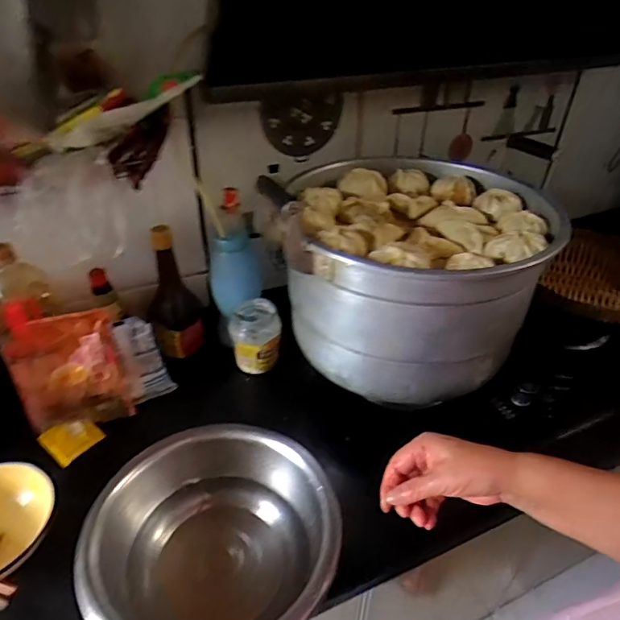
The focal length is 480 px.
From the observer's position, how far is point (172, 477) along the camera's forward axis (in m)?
0.677

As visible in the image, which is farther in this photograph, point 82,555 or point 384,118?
point 384,118

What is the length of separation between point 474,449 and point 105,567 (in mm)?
404

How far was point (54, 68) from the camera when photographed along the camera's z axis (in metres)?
0.630

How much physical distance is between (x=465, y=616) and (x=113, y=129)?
1349 millimetres

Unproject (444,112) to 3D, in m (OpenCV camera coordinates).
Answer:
(0.284, -0.417, 1.020)

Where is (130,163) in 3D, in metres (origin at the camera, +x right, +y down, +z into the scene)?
(-0.244, -0.199, 0.659)

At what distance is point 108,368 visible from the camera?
0.789 metres

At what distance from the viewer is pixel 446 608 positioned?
4.053ft

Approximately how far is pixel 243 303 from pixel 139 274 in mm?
202

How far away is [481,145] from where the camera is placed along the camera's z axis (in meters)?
1.107

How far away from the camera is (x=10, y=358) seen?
2.445 ft

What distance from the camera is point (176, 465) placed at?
67.6 centimetres

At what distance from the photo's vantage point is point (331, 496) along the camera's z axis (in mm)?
605

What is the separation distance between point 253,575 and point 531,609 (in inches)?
39.36

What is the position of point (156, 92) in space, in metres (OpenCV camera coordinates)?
(-0.213, -0.303, 0.673)

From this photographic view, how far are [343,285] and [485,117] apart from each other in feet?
2.259

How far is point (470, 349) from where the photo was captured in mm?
670

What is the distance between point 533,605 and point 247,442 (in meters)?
1.042

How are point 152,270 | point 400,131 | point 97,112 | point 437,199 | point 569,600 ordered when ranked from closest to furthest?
point 97,112 < point 437,199 < point 152,270 < point 400,131 < point 569,600

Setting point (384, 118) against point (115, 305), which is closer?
point (115, 305)

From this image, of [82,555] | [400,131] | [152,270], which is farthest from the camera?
[400,131]

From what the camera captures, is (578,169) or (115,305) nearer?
(115,305)
